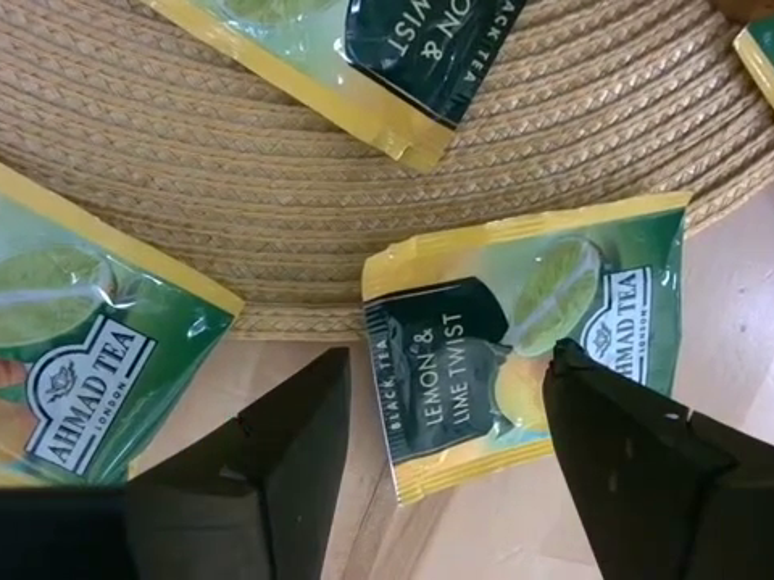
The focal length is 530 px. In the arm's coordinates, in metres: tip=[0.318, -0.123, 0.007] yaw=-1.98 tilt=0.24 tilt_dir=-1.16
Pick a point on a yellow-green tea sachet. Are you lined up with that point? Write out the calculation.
Yellow-green tea sachet: at (484, 290)
Spot straight below the gripper: (449, 363)
Offset right in the picture ≈ 0.008 m
Offset up in the picture ≈ 0.017 m
Picture right, in the arm's axes = (cos(yaw), sin(yaw)) = (cos(-1.98), sin(-1.98)) = (-0.398, -0.917)
Picture up, in the arm's axes = (-sin(yaw), cos(yaw)) = (0.917, -0.398)
Move = offset right * picture right + offset up * picture up = 0.008 * (-0.398, -0.917) + 0.017 * (0.917, -0.398) = (0.012, -0.014) m
Goal = tip + move = (0.318, -0.123) + (0.012, -0.014) = (0.330, -0.137) m
Length of the move = sqrt(0.012^2 + (-0.014)^2) = 0.018 m
Lined up (within 0.02 m)? 0.018 < 0.02, so yes
